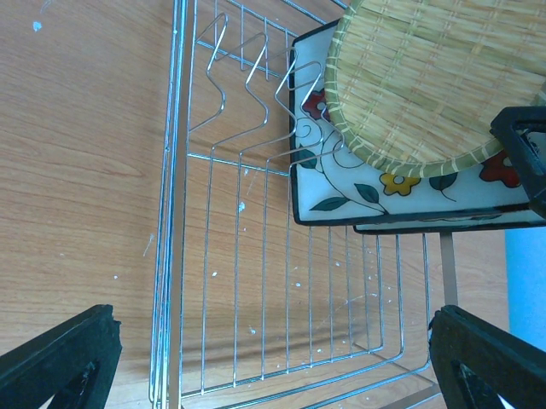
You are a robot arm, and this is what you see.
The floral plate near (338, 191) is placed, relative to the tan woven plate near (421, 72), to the left in this shot.
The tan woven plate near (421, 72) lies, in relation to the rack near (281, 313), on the right side of it in the image.
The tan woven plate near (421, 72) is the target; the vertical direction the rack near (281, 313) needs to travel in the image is up.
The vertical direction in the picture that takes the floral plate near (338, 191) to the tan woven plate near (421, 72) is up.
